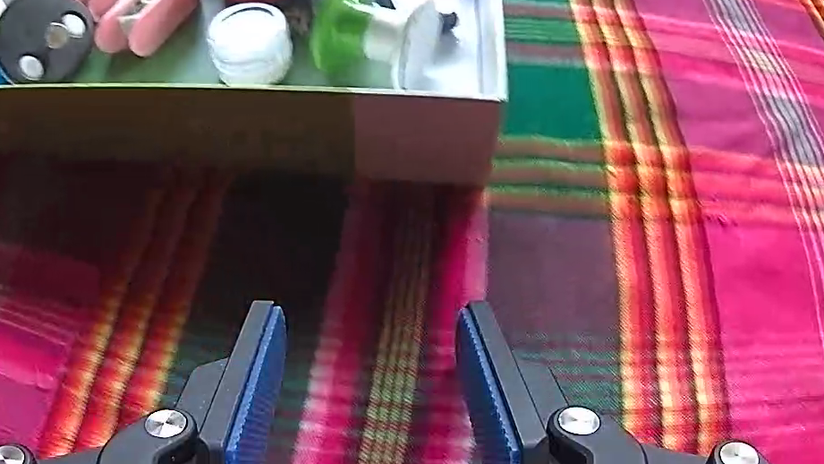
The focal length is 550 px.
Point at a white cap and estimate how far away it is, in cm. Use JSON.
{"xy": [251, 48], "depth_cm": 17.3}
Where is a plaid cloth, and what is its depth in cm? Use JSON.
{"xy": [734, 219], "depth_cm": 14.1}
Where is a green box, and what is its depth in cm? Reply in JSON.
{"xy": [167, 106], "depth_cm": 14.2}
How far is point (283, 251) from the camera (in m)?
0.15
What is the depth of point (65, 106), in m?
0.15
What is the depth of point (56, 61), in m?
0.19
